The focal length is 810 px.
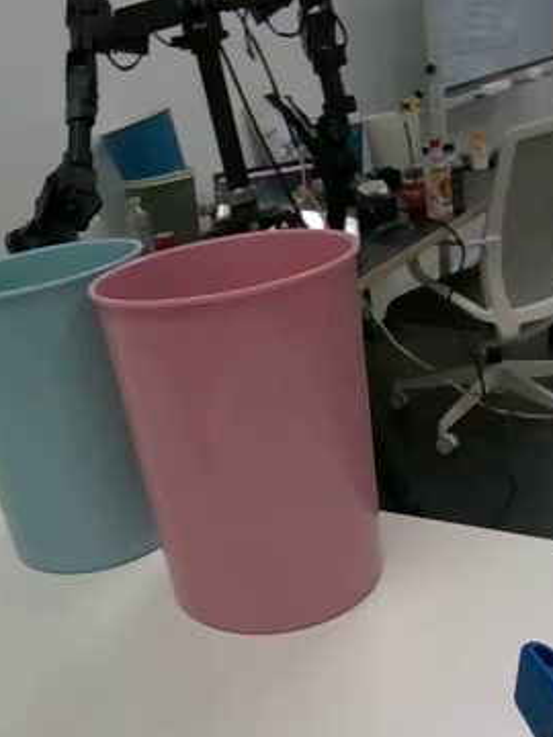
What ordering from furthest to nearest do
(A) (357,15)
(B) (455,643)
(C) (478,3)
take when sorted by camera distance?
(C) (478,3) > (A) (357,15) > (B) (455,643)

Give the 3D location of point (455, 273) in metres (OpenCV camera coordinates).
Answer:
(0.552, -0.289, 2.590)

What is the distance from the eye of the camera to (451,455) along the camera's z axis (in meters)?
2.514

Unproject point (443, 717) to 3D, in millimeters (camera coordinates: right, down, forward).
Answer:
(87, 182, 411)

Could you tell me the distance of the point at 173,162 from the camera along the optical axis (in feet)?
7.158

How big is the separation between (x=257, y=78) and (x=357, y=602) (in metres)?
2.494

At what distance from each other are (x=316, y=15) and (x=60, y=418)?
2.457 ft

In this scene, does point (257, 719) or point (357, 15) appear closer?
point (257, 719)

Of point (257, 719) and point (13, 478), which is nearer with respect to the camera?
point (257, 719)

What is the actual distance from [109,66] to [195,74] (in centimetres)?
37.8

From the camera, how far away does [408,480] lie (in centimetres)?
239.0

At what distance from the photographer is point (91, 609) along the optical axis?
0.546 metres

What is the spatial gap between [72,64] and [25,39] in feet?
3.513

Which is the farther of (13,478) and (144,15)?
(144,15)

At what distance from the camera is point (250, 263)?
1.857ft

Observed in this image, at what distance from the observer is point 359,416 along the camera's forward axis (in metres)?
0.490

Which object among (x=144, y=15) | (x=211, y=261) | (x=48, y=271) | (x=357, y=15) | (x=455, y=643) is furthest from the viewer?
(x=357, y=15)

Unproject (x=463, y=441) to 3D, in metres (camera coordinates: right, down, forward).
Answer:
(0.591, 0.235, 2.593)

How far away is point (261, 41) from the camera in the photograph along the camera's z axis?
2.738 m

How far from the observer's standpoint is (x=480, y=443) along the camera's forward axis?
2.562m

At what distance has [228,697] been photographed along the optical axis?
447 millimetres

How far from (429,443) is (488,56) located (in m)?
2.089

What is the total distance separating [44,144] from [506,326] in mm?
1354
